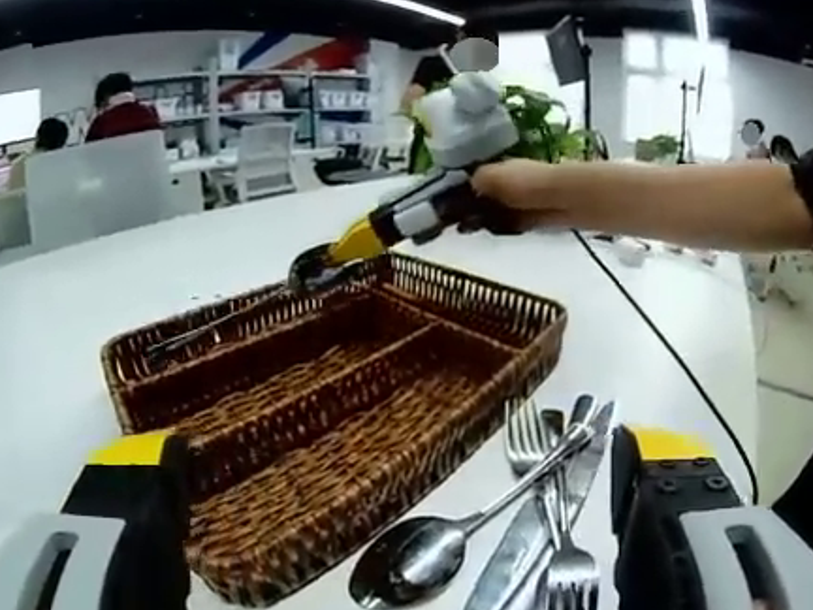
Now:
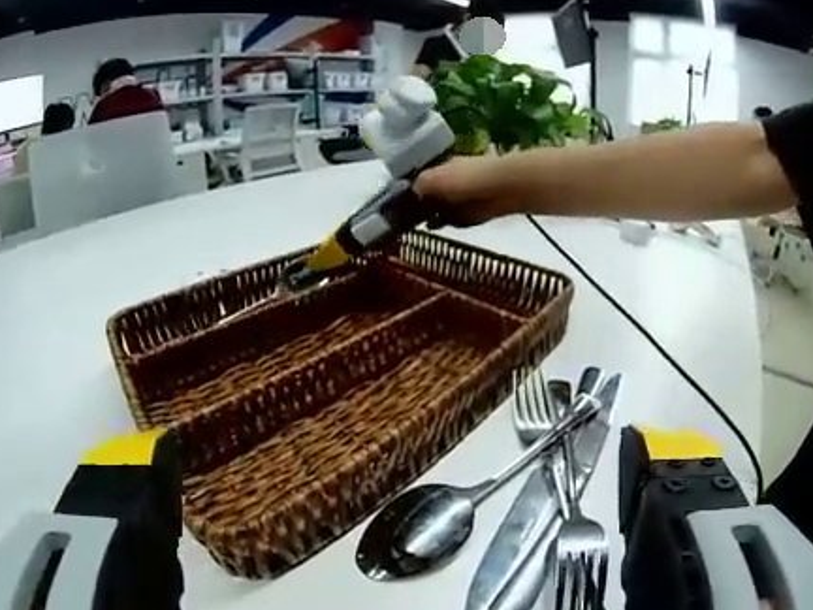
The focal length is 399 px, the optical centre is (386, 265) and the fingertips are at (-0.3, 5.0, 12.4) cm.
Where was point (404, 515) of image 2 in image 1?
[396, 546]
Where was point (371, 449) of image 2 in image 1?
[363, 483]
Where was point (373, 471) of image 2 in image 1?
[365, 504]
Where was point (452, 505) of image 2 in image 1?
[444, 536]
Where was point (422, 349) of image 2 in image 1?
[415, 379]
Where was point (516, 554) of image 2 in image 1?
[508, 583]
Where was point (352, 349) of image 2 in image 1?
[345, 380]
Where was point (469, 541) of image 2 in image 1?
[461, 571]
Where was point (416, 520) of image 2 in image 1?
[409, 551]
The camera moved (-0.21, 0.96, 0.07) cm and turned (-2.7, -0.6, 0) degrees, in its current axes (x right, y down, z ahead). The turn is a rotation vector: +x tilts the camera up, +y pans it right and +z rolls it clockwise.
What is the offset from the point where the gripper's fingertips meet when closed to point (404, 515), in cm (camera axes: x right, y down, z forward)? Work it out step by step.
In image 1: (396, 546)
Lens distortion: too large to triangulate
Depth by eye ~ 17.7 cm
Right of the camera ~ 0.9 cm
Down from the camera ~ 12.9 cm
From the fingertips = (right, down, depth) - fingertips = (0.9, 12.9, 17.7) - (-0.3, 5.0, 12.4) = (1.2, 7.9, 5.3) cm
Would the fingertips close on that exact spot? no
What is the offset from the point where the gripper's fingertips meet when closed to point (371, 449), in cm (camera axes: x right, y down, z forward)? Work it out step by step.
In image 1: (363, 483)
Lens distortion: too large to triangulate
Depth by eye ~ 17.3 cm
Right of the camera ~ -0.7 cm
Down from the camera ~ 8.6 cm
From the fingertips = (right, down, depth) - fingertips = (-0.7, 8.6, 17.3) - (-0.3, 5.0, 12.4) = (-0.4, 3.6, 4.9) cm
Would the fingertips close on that exact spot? no
